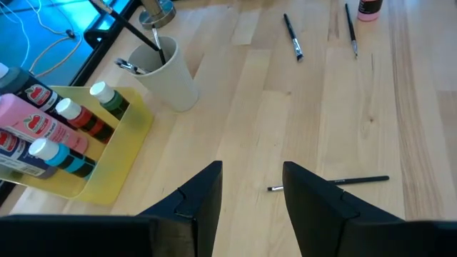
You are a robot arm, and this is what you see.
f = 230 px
Reading the image from its top edge downward, does the pink bottle at (372, 15) come after the cup? Answer: No
If a detector's box slid from the cup onto the pink bottle at (372, 15) by mistake, did it slide left or right? Answer: Right
